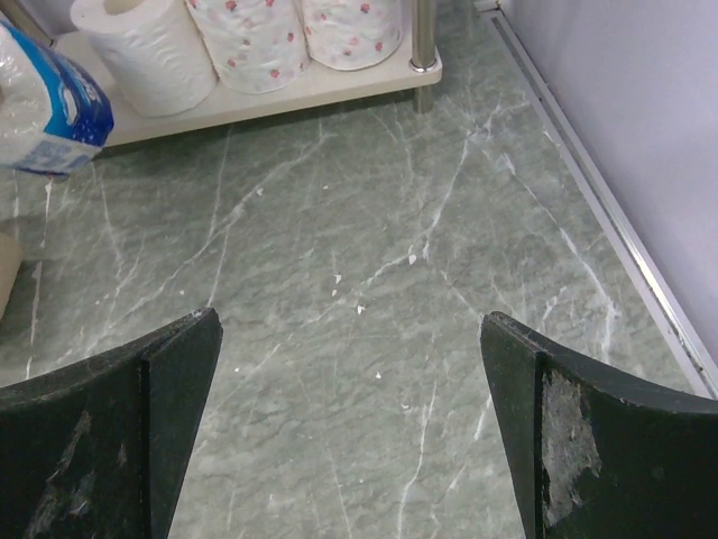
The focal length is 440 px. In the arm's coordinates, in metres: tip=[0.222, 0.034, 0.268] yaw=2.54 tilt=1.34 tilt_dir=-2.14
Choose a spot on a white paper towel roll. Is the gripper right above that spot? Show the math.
White paper towel roll: at (148, 42)
Spot straight below the gripper: (400, 419)
Gap right in the image ~ -0.222 m
Gap up in the image ~ 0.325 m
Image right, in the arm's axes = (cos(yaw), sin(yaw)) = (cos(2.54), sin(2.54)) = (-0.824, 0.566)
Image up, in the arm's axes = (-sin(yaw), cos(yaw)) = (-0.566, -0.824)
Move = gap right * image right + gap up * image up = -0.222 * (-0.824, 0.566) + 0.325 * (-0.566, -0.824) = (-0.001, -0.393) m
Target = tip + move = (0.222, 0.034) + (-0.001, -0.393) = (0.221, -0.359) m
Length of the move = sqrt((-0.001)**2 + (-0.393)**2) = 0.393 m
Lined up (within 0.02 m)? 0.393 >= 0.02, so no
